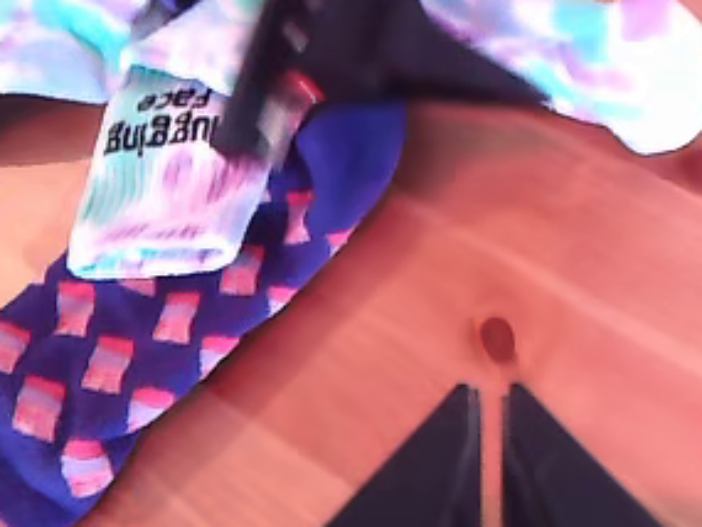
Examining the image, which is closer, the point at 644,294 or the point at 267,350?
the point at 644,294

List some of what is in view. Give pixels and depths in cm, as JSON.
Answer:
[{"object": "dark navy-purple sock", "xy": [161, 328], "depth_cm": 38.9}]

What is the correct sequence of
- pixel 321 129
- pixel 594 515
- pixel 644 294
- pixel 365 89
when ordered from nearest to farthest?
1. pixel 594 515
2. pixel 365 89
3. pixel 644 294
4. pixel 321 129

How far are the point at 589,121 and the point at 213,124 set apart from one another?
5.11 inches

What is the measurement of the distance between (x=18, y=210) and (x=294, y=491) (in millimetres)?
163

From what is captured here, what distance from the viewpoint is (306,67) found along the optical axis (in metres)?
0.275

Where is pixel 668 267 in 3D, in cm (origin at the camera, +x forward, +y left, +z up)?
(35.2, -10.2, -0.2)

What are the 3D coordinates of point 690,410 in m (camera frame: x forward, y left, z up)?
(0.336, -0.104, -0.045)

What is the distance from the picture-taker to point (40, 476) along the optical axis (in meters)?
0.382

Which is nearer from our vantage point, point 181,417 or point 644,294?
point 644,294

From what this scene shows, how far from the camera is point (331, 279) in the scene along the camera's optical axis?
392 millimetres

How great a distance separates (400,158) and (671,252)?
0.337 feet

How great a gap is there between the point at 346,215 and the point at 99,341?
0.094m

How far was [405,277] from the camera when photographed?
1.255 ft

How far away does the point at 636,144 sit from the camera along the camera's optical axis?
0.355 m

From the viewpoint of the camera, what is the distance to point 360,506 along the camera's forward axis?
0.101 metres

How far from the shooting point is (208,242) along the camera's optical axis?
37.6cm

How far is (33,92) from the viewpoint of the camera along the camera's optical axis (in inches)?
17.06
